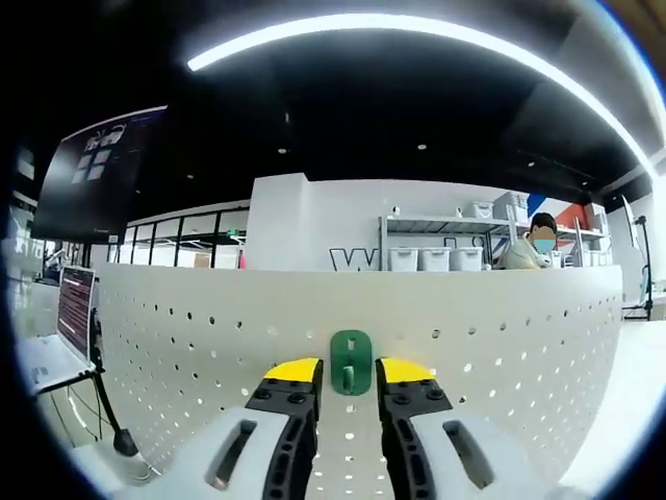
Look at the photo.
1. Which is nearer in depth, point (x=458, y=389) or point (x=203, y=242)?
point (x=458, y=389)
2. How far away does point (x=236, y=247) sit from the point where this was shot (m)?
roughly 3.40 meters
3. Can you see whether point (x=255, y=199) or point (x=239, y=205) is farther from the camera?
point (x=239, y=205)
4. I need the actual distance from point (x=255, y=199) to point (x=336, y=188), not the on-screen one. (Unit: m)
roughly 1.10 meters
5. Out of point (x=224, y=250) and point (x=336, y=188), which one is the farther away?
point (x=224, y=250)
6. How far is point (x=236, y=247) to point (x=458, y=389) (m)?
roughly 3.80 meters
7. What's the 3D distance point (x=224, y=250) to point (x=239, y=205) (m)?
roughly 0.82 meters
